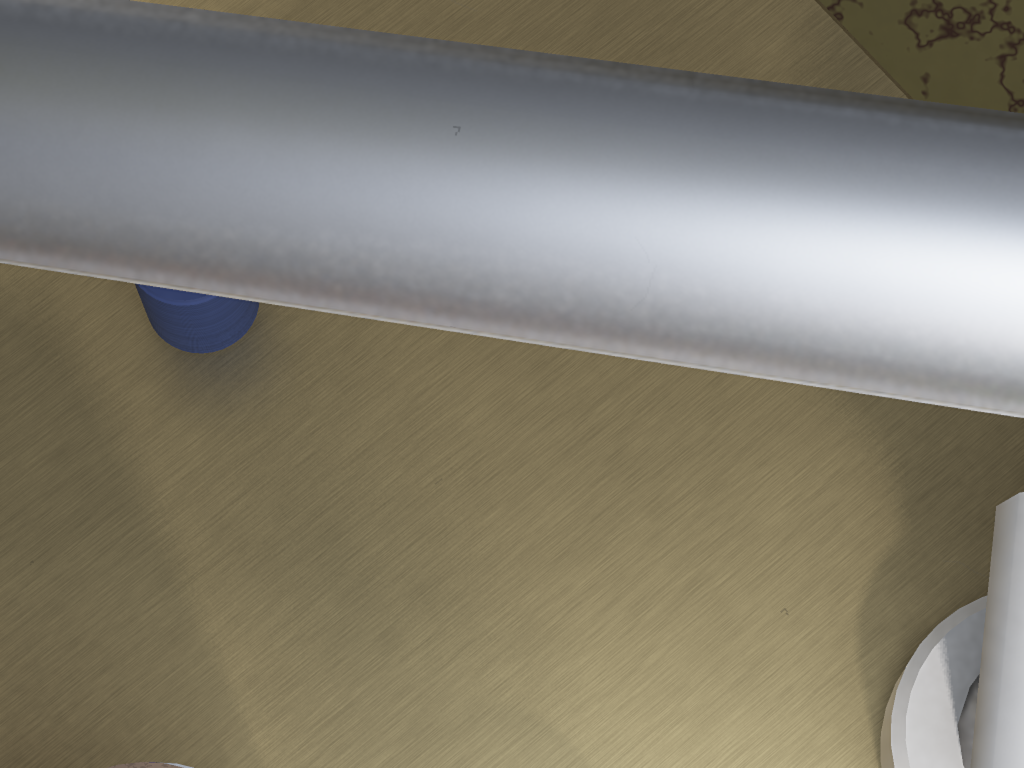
Is pixel x=139, y=295 further away from the camera than pixel x=728, y=317? Write 1 for yes and 0 for no.
1
For the log: distance between pixel x=693, y=313 and pixel x=391, y=273 in mm? No need to be exact.
approx. 58 millimetres
What's the depth of pixel x=391, y=273 in this frame in mm? No need to be exact.
approx. 530 millimetres
Could you figure out which of pixel x=814, y=499 and pixel x=975, y=762 is farther away?
pixel x=814, y=499
distance from pixel x=975, y=762 to pixel x=728, y=317 in mm? No need to be exact.
approx. 268 millimetres
